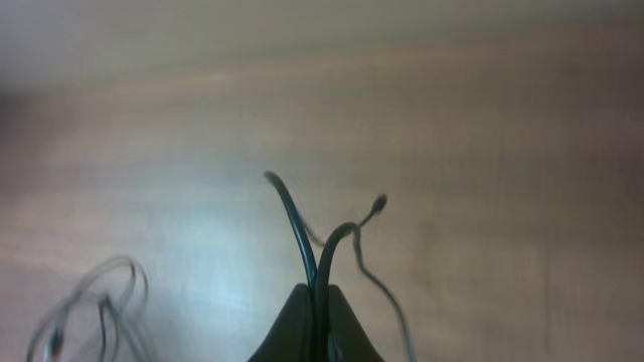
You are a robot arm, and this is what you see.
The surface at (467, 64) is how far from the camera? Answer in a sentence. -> The depth is 436mm.
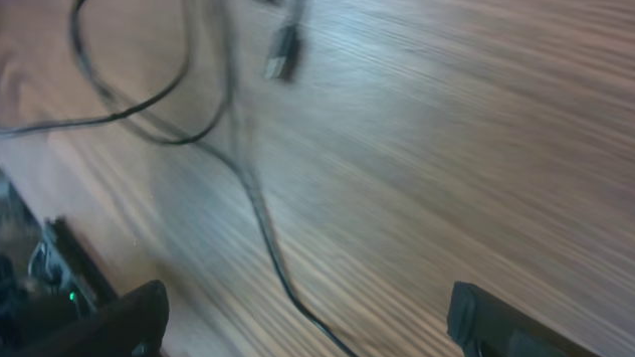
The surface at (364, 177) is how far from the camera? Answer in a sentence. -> The depth is 183mm.
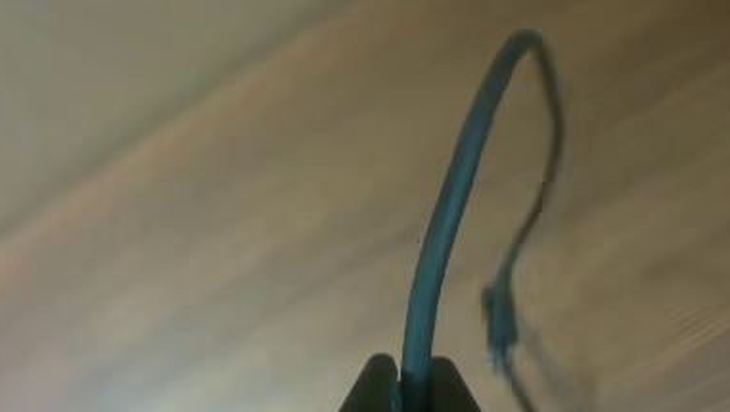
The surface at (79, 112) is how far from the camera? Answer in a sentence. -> The depth is 549mm.
